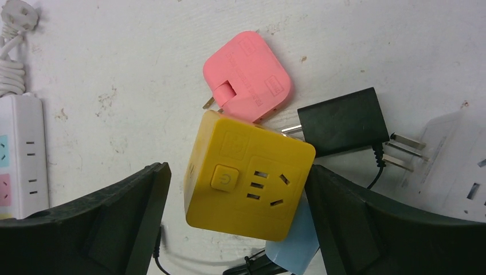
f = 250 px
- From the wrist camera view, how far is the yellow plug from the fingertips, in cm? Tell me briefly.
- Around 2.7 centimeters to the yellow plug.
- From the wrist camera view, how far is the pink adapter from the fingertips, in cm? Tell me briefly.
- Around 7.4 centimeters to the pink adapter.
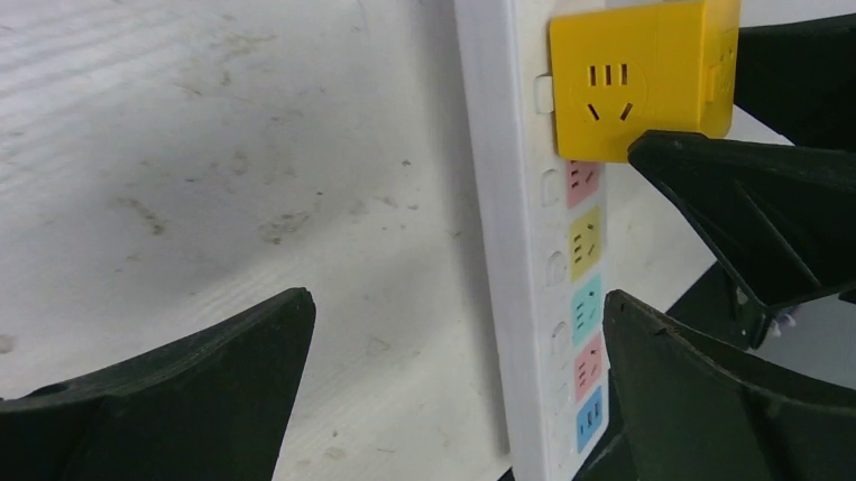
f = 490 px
- From the wrist camera view, how far is the yellow cube adapter from the fingertips, in cm? Tell me briefly.
- Around 11.2 centimeters to the yellow cube adapter.
